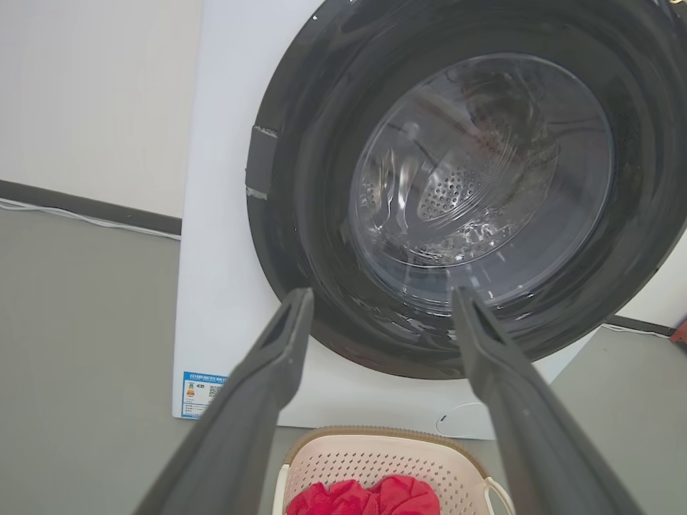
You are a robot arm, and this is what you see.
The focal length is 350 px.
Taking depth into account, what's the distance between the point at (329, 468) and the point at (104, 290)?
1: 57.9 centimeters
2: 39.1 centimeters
1
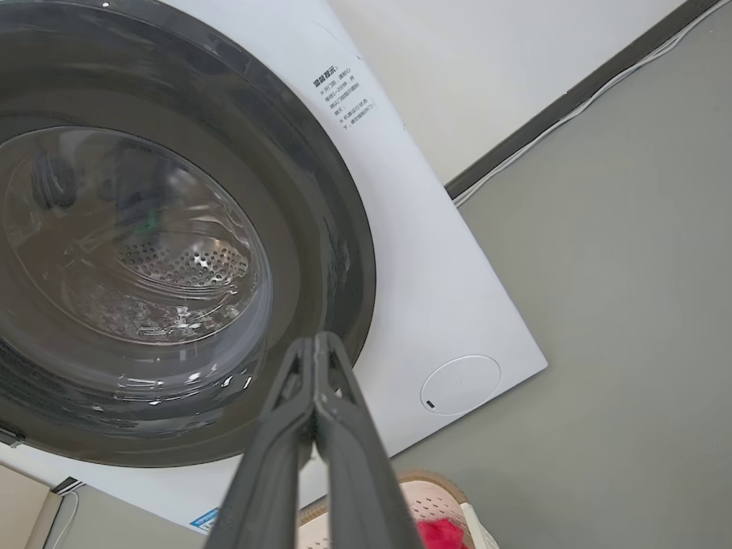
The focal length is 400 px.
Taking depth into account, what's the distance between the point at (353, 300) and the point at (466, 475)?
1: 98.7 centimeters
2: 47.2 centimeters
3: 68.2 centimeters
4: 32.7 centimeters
4
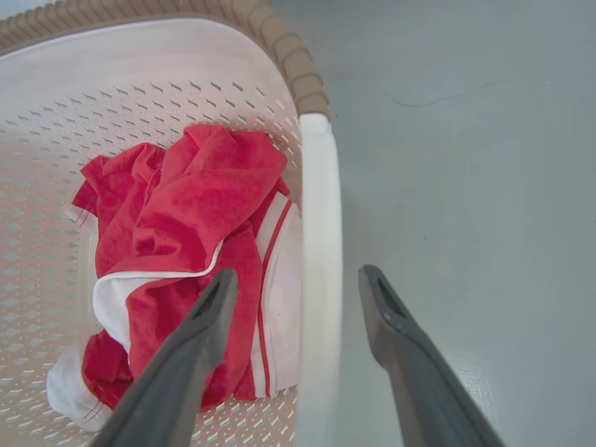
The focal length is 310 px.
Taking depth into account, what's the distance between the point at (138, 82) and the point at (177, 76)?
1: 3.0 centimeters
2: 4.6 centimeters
1
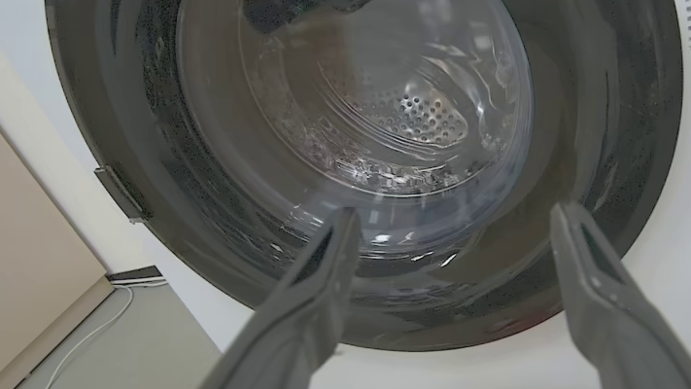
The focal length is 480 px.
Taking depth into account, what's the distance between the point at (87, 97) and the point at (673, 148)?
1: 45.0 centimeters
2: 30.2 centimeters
1
